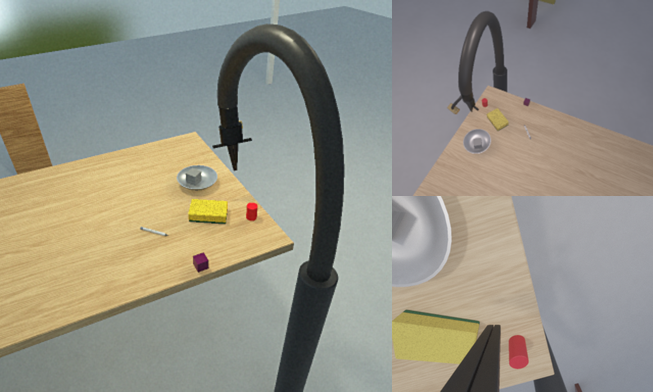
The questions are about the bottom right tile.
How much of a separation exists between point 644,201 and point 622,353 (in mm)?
1424

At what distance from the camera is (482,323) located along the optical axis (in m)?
0.220

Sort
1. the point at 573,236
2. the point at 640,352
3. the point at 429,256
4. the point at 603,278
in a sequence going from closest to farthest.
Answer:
1. the point at 429,256
2. the point at 573,236
3. the point at 603,278
4. the point at 640,352

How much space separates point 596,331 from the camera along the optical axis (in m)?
1.266

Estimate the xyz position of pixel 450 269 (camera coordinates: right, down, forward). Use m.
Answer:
(-0.095, -0.032, 0.175)

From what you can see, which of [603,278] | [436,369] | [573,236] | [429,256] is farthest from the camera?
[603,278]

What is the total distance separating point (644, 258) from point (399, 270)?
1.344m

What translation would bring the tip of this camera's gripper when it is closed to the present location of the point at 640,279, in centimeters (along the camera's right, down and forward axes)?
(96.0, -14.2, 94.4)

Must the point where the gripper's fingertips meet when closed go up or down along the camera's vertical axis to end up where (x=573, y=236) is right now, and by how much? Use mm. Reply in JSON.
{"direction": "up", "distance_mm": 396}

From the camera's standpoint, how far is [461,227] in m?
0.155

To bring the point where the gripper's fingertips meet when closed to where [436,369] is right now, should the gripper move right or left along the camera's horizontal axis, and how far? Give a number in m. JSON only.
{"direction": "left", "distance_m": 0.142}

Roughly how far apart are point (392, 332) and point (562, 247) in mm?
897

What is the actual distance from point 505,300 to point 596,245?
3.034ft

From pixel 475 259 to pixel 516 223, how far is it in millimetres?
69

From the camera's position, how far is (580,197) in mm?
759

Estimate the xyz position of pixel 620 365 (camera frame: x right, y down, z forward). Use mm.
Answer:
(1154, 846, 1573)

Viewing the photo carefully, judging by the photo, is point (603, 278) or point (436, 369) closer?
point (436, 369)

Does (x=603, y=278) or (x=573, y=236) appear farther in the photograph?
(x=603, y=278)

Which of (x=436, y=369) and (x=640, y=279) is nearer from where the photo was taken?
(x=436, y=369)

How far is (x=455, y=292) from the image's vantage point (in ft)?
0.625

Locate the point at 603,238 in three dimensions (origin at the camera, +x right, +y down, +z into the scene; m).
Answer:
(0.531, -0.367, 0.877)

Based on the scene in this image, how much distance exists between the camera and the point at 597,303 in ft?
3.658

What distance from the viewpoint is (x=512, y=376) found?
29.4cm

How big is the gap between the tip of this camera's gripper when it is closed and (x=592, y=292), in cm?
111.2

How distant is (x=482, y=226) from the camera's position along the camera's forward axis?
0.157m

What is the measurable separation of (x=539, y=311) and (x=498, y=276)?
3.061ft

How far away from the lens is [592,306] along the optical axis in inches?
44.37
